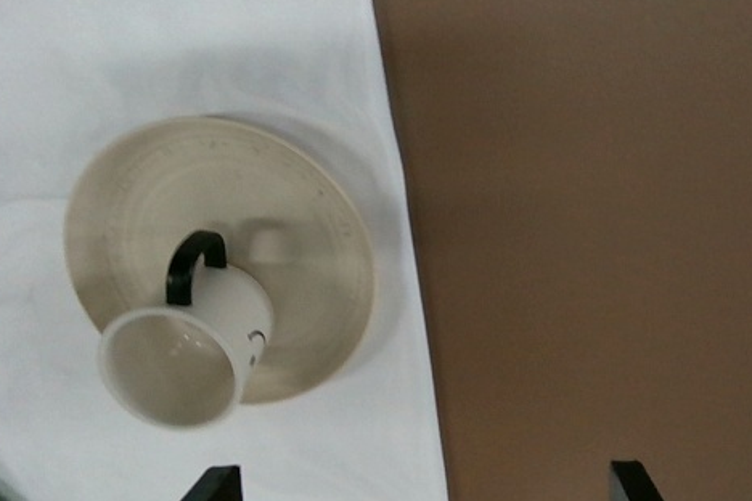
Input: Find the left/right offset of the cup relative to the tips of the gripper. (Unit: m) Use a full sentence.
Output: To be in line with the cup, the fingertips should slide 0.211 meters to the left.
Input: How far apart are the fingertips and the plate near column 177, row 177? (Unit: m) Use a full sentence.
Output: The gap from the gripper tips to the plate near column 177, row 177 is around 0.358 meters.
Input: Measured only along the gripper's pointing direction, how far away from the fingertips is the cup? (Unit: m) Use a full sentence.
Output: The gripper's remaining advance to be level with the cup is 0.317 meters.
